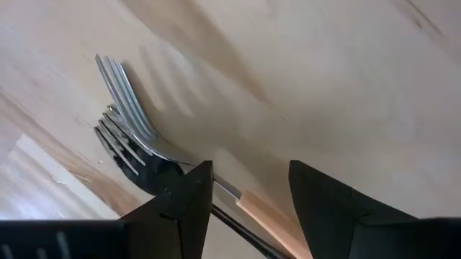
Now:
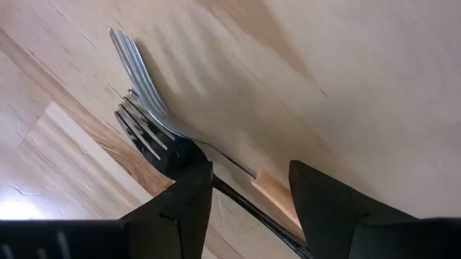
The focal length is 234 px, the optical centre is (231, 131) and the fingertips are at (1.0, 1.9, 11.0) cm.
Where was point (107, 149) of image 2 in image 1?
[80, 177]
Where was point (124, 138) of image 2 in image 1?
[97, 166]
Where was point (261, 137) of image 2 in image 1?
[242, 157]
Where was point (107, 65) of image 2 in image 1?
[78, 97]
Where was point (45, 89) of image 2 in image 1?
[16, 122]
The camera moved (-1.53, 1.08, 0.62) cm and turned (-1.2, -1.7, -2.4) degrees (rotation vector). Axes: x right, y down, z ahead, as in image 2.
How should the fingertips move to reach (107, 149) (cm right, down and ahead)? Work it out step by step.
In image 1: (80, 177)
Lens distortion: small, but the point shifts too little to triangulate reliably
Depth by eye ≈ 13.5 cm
Right of the camera = (x - centre x) · depth / focal length = (107 - 231) · 13.5 / 234 = -7.2 cm
Down from the camera = (y - centre y) · depth / focal length = (149 - 131) · 13.5 / 234 = 1.0 cm
From the fingertips = (right, down, depth) - fingertips = (-7.2, 1.0, 13.5) - (1.0, 1.9, 11.0) = (-8.2, -0.9, 2.5) cm
Between the fingers? no
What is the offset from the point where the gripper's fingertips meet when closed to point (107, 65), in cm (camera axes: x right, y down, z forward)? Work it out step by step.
In image 1: (78, 97)
Lens distortion: small
With the camera's turn undone = (78, 97) rotated by (1.2, 1.7, 2.4) degrees = (89, 87)
Shift in y = 87 - 65 = 22 px
Pixels from centre = 87 - 131 = -44 px
Depth = (focal length · move down - pixels from centre · move ahead) / shift = (234 · 1.08 - (-44) · 0.62) / 22 = (252.72 - (-27.28)) / 22 = 280 / 22 = 12.7 cm
Right of the camera = (x - centre x) · depth / focal length = (107 - 231) · 12.7 / 234 = -6.7 cm
Down from the camera = (y - centre y) · depth / focal length = (65 - 131) · 12.7 / 234 = -3.6 cm
From the fingertips = (right, down, depth) - fingertips = (-6.7, -3.6, 12.7) - (1.0, 1.9, 11.0) = (-7.7, -5.5, 1.7) cm
Between the fingers? no
